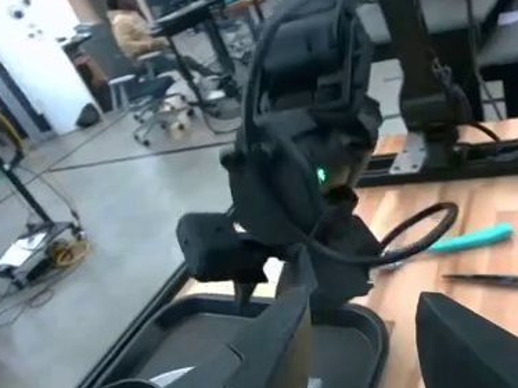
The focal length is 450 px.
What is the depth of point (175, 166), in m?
3.710
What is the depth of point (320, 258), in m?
0.340
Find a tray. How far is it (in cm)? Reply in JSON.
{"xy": [194, 326], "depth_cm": 61.2}
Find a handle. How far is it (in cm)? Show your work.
Position in the image: (482, 237)
Endpoints: (428, 251), (511, 230)
Apparent span = √((511 - 428)² + (251 - 230)²) = 86 px
Actual span ≈ 10.2 cm
Depth = focal length · actual span / apparent span = 450 · 10.2 / 86 = 53.4 cm
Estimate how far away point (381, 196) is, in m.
0.718
